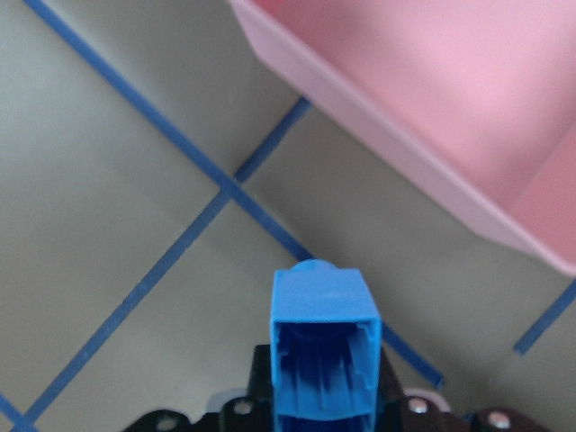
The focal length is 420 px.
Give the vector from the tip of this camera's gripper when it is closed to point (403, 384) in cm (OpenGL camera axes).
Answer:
(7.3, -6.8, -15.4)

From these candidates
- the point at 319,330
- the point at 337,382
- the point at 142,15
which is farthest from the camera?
the point at 142,15

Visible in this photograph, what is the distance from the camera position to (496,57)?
30.0 centimetres

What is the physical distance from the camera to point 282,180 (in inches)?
12.24

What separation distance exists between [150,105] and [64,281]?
5.83 inches

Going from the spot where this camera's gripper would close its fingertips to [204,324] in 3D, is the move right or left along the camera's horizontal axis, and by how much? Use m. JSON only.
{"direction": "left", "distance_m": 0.077}

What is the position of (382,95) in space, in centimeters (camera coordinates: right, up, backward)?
(6.7, 8.8, -30.2)

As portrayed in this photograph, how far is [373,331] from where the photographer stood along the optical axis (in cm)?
13.0

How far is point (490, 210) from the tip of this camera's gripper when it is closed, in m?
0.117

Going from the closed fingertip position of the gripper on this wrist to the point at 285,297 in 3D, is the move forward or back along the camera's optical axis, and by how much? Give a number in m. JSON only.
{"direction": "back", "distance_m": 0.018}

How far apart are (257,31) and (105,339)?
24.7 cm

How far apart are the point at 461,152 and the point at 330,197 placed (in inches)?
3.93

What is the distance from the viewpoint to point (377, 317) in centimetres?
12.8

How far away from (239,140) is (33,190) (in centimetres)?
16.0

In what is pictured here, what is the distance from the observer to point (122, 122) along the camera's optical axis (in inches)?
12.24

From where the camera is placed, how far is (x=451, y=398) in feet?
1.030

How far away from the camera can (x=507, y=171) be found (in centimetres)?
30.4

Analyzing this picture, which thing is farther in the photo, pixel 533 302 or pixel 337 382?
pixel 533 302

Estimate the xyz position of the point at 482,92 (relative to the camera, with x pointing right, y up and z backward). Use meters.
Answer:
(0.139, 0.091, -0.301)

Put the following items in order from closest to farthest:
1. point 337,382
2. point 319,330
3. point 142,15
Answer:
point 337,382
point 319,330
point 142,15

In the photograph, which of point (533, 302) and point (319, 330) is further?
point (533, 302)

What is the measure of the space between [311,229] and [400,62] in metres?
0.137

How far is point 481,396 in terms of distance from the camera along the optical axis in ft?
1.028

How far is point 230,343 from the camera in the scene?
12.44 inches

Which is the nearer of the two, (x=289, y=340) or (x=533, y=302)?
(x=289, y=340)

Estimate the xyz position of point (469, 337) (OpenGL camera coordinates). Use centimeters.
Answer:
(13.4, -8.9, -31.2)

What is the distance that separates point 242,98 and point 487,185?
0.191m
